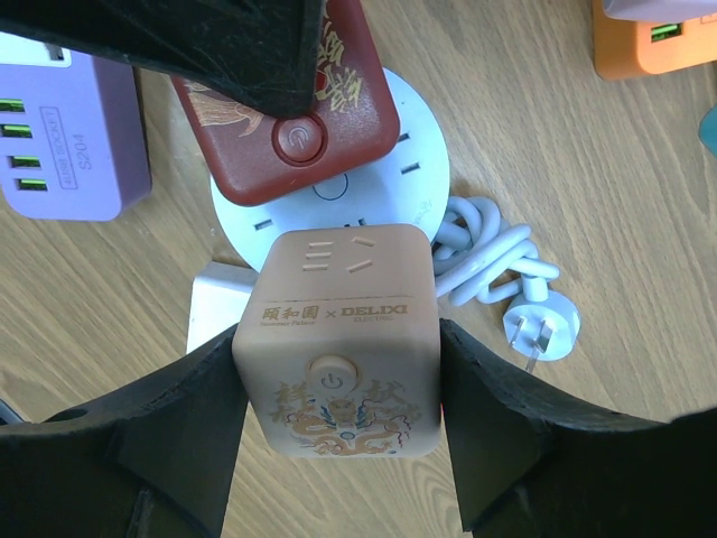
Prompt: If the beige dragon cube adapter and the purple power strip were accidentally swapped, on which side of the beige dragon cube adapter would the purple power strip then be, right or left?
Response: right

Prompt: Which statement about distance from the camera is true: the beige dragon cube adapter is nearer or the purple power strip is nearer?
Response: the beige dragon cube adapter is nearer

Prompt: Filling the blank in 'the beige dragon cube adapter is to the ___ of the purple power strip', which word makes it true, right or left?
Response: right

